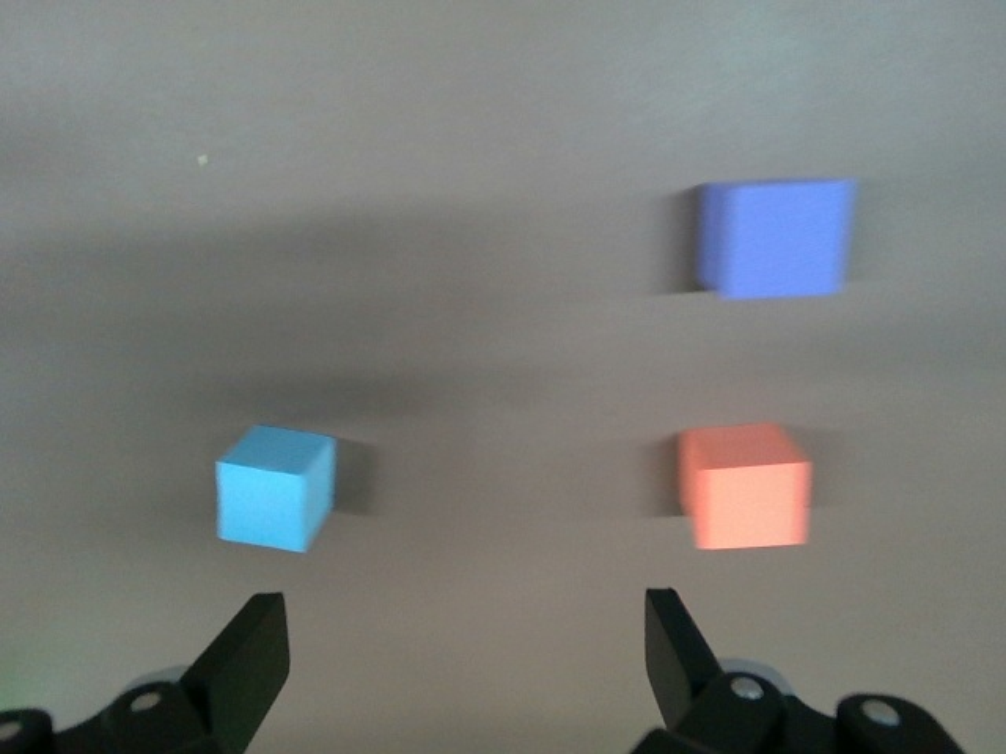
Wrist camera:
Input: width of the blue block @ [277, 489] (cm)?
Output: 8.4 centimeters
Input: I'm trying to figure out if the orange block @ [747, 486] or the purple block @ [777, 237] is closer to the camera. Which?
Output: the purple block
Input: Estimate the true distance between the blue block @ [277, 489] and the purple block @ [777, 237]. [cm]
Output: 33.9 centimeters
